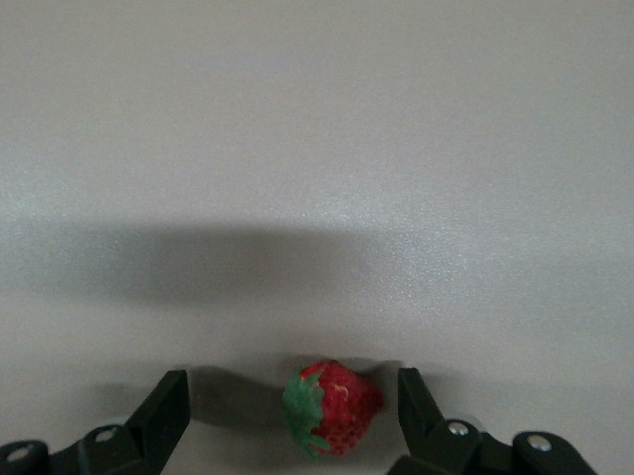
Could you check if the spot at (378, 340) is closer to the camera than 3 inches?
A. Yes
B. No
B.
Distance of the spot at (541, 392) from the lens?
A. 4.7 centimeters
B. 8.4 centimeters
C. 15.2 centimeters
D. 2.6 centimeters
C.
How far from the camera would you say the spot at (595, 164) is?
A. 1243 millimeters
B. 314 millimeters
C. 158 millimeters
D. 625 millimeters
C.
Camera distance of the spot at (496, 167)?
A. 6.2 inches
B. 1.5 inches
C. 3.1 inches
A.
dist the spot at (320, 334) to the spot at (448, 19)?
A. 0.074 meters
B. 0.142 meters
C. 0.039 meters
B.
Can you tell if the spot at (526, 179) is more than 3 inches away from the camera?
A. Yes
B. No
A.
